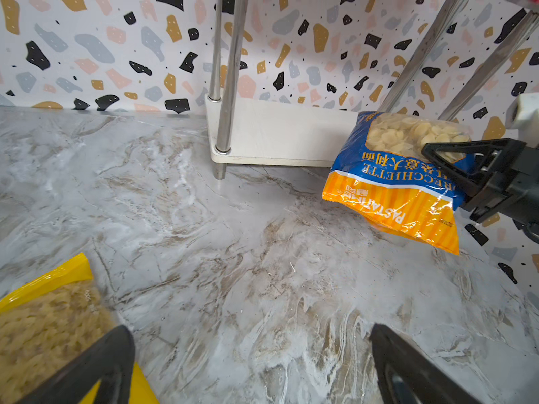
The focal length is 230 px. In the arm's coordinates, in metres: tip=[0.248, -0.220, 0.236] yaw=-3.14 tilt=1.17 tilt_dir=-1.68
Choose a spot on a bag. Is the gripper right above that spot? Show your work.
Bag: pixel (383, 180)
Where the gripper would land: (208, 390)
Error right in the picture ≈ 0.176 m
Error up in the picture ≈ 0.190 m
Picture right, in the arm's axes = (cos(yaw), sin(yaw)) = (cos(-3.14), sin(-3.14)) = (-1.000, -0.002)
Picture up, in the arm's axes = (-sin(yaw), cos(yaw)) = (0.002, -1.000)
Move = error right * picture right + error up * picture up = 0.176 * (-1.000, -0.002) + 0.190 * (0.002, -1.000) = (-0.176, -0.190) m
Target = tip + move = (0.248, -0.220) + (-0.176, -0.190) = (0.072, -0.410) m
Length of the move = sqrt((-0.176)^2 + (-0.190)^2) = 0.259 m
Lined up (within 0.02 m)? 0.259 >= 0.02, so no
